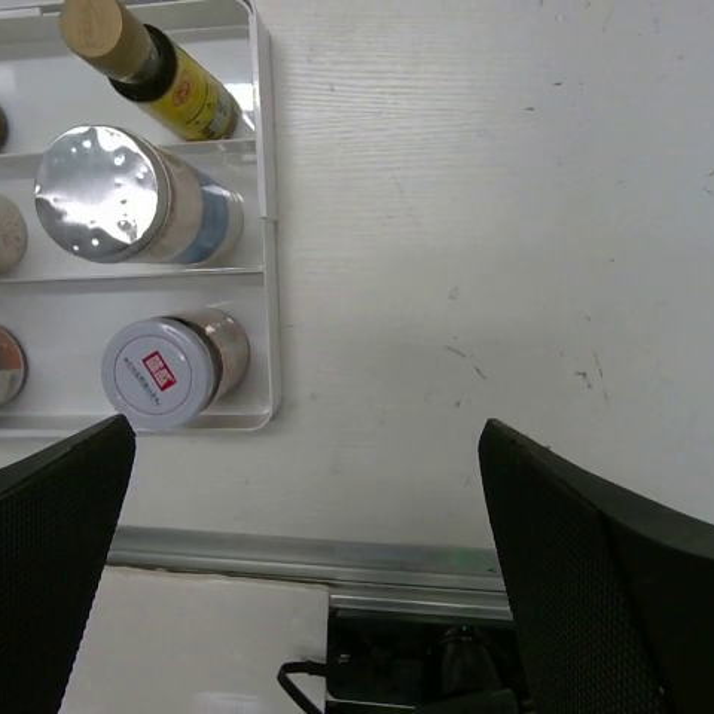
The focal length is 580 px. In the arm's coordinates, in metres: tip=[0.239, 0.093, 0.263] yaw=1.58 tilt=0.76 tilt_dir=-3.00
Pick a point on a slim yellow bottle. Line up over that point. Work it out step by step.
Slim yellow bottle: pixel (152, 73)
Going straight down, the gripper lands at: (367, 340)
Gap right in the picture ≈ -0.094 m
Gap up in the picture ≈ 0.134 m
Picture right, in the arm's axes = (cos(yaw), sin(yaw)) = (cos(1.58), sin(1.58)) = (-0.009, 1.000)
Picture up, in the arm's axes = (-sin(yaw), cos(yaw)) = (-1.000, -0.009)
Move = gap right * picture right + gap up * picture up = -0.094 * (-0.009, 1.000) + 0.134 * (-1.000, -0.009) = (-0.133, -0.095) m
Goal = tip + move = (0.239, 0.093) + (-0.133, -0.095) = (0.106, -0.002) m
Distance to move = sqrt((-0.133)^2 + (-0.095)^2) = 0.163 m
Lined up before the move (within 0.02 m)? 0.163 >= 0.02, so no
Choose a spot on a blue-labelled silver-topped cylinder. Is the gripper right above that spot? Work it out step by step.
Blue-labelled silver-topped cylinder: pixel (115, 200)
Going straight down, the gripper lands at: (367, 340)
Gap right in the picture ≈ -0.098 m
Gap up in the picture ≈ 0.072 m
Picture right, in the arm's axes = (cos(yaw), sin(yaw)) = (cos(1.58), sin(1.58)) = (-0.009, 1.000)
Picture up, in the arm's axes = (-sin(yaw), cos(yaw)) = (-1.000, -0.009)
Move = gap right * picture right + gap up * picture up = -0.098 * (-0.009, 1.000) + 0.072 * (-1.000, -0.009) = (-0.071, -0.099) m
Goal = tip + move = (0.239, 0.093) + (-0.071, -0.099) = (0.168, -0.006) m
Distance to move = sqrt((-0.071)^2 + (-0.099)^2) = 0.122 m
Lined up (within 0.02 m)? 0.122 >= 0.02, so no
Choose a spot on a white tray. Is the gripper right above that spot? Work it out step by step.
White tray: pixel (66, 304)
Going straight down, the gripper lands at: (367, 340)
Gap right in the picture ≈ -0.214 m
Gap up in the picture ≈ 0.022 m
Picture right, in the arm's axes = (cos(yaw), sin(yaw)) = (cos(1.58), sin(1.58)) = (-0.009, 1.000)
Picture up, in the arm's axes = (-sin(yaw), cos(yaw)) = (-1.000, -0.009)
Move = gap right * picture right + gap up * picture up = -0.214 * (-0.009, 1.000) + 0.022 * (-1.000, -0.009) = (-0.020, -0.214) m
Goal = tip + move = (0.239, 0.093) + (-0.020, -0.214) = (0.219, -0.121) m
Distance to move = sqrt((-0.020)^2 + (-0.214)^2) = 0.215 m
Lined up (within 0.02 m)? 0.215 >= 0.02, so no
